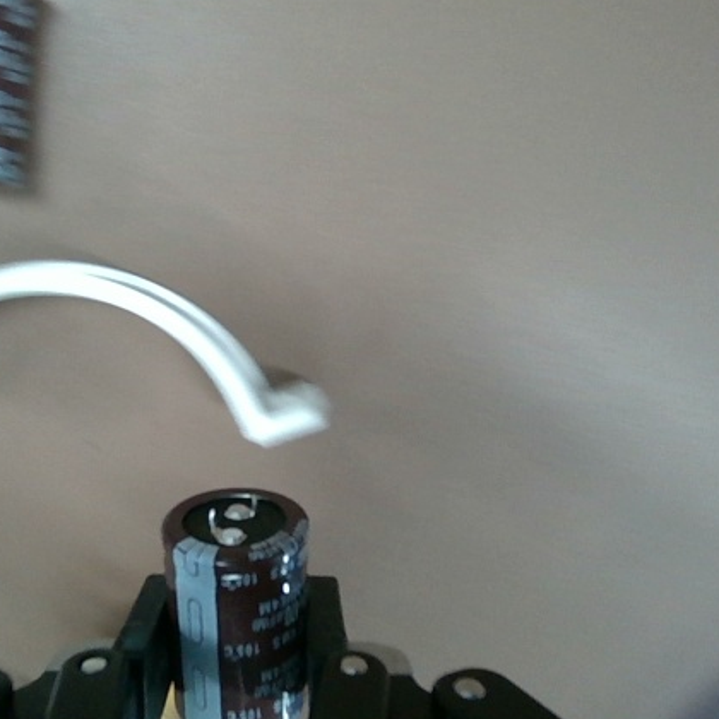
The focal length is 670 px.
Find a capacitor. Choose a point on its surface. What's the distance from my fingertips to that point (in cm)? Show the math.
Where the fingertips would meet: pixel (239, 636), depth ≈ 16.4 cm
Capacitor: pixel (237, 610), depth ≈ 12.7 cm
Ahead = object depth - fingertip depth = 12.7 - 16.4 = -3.7 cm
Right of the fingertips ≈ 0.2 cm
Down from the fingertips ≈ -1.9 cm
Distance = √(ahead² + right² + down²) = √((-3.7)² + 0.2² + (-1.9)²) = 4.2 cm
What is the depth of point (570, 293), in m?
0.252
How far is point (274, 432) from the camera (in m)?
0.236
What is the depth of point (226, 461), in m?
0.265
